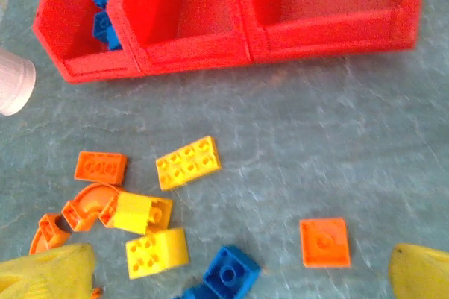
(1) If the robot's leftward approach in the camera view was meant to end in line with the small orange square at [325, 249], which error did it make, stopped short or overshot?
Solution: overshot
(2) Tapping the blue lego at [233, 273] on its left side as the camera sees it: will that move the blue lego at [233, 273] away from the small orange square at [325, 249]?
Solution: no
(3) After exchanging the two side halves of this picture, would the left half contain the yellow block at [157, 253]?
Solution: no
(4) In image pixels, stepping by dx = x of the blue lego at [233, 273] minus x of the yellow block at [157, 253] moves you which way, left or right?
Solution: right
